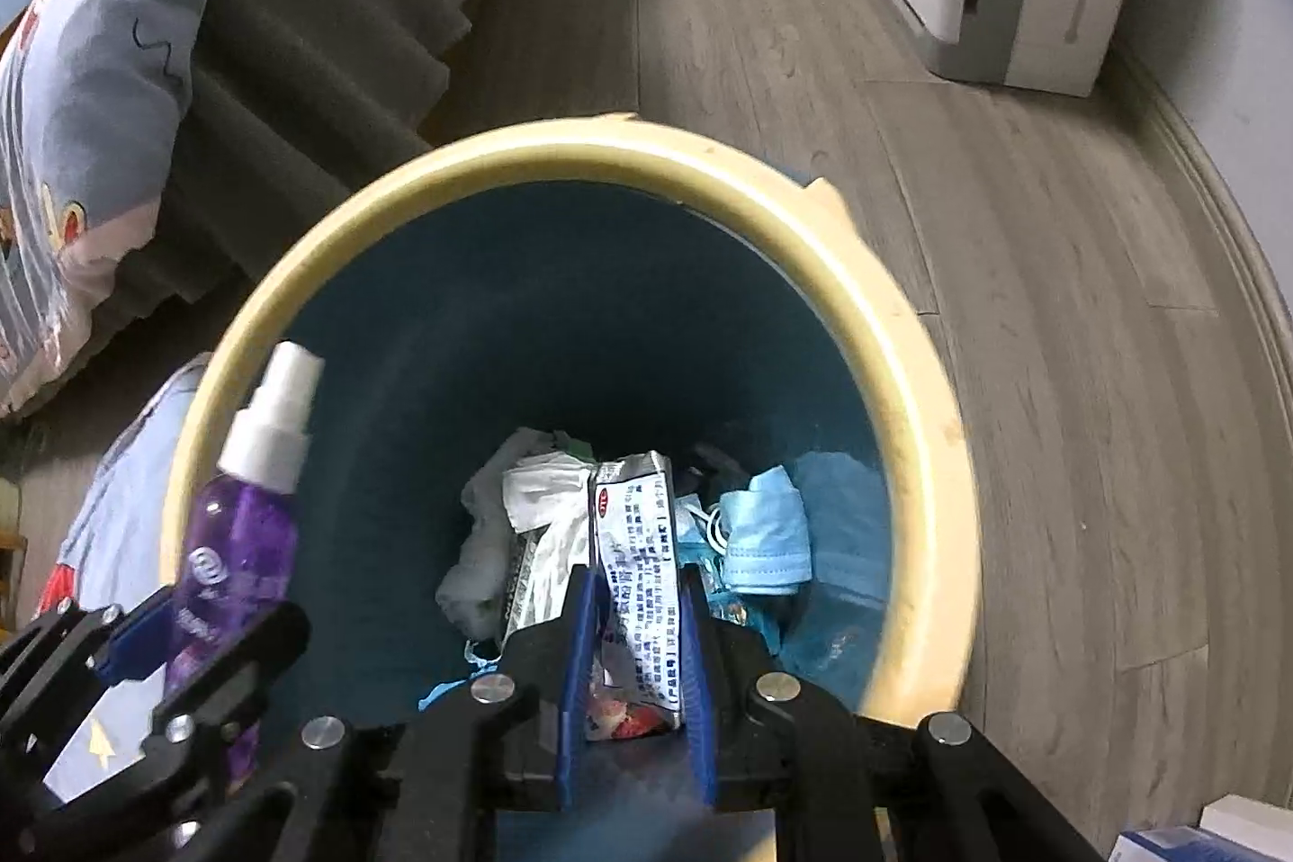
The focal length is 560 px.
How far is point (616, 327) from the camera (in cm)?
23.3
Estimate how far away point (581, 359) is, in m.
0.264
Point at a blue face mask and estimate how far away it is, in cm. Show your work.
Location: (760, 538)
Opposite edges: (762, 473), (768, 595)
Size in pixels = √((768 - 762)² + (595 - 473)²) = 122 px
Real size ≈ 5.3 cm
Depth = focal length × real size / size in pixels = 560 × 5.3 / 122 = 24.3 cm
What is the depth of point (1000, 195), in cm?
39.3
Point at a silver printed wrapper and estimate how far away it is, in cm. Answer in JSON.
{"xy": [643, 574], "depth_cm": 11.8}
